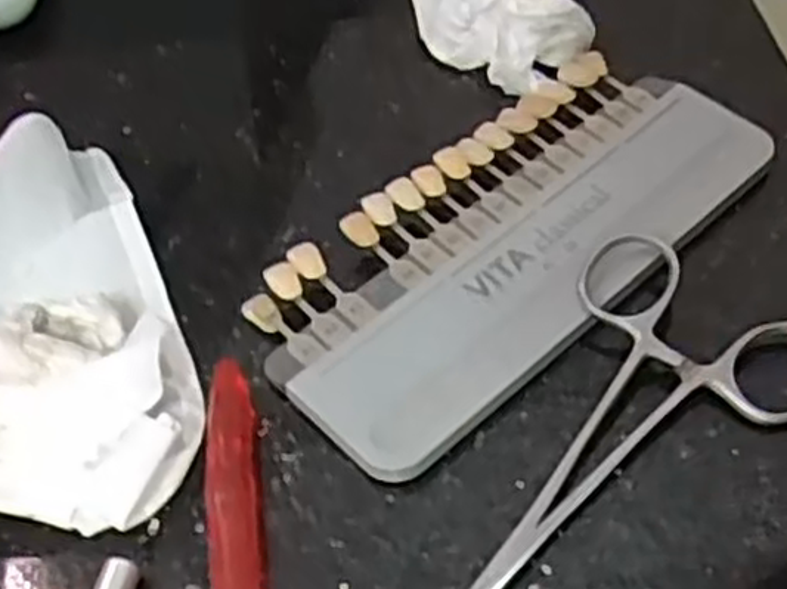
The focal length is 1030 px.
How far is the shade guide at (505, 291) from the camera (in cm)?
27.3
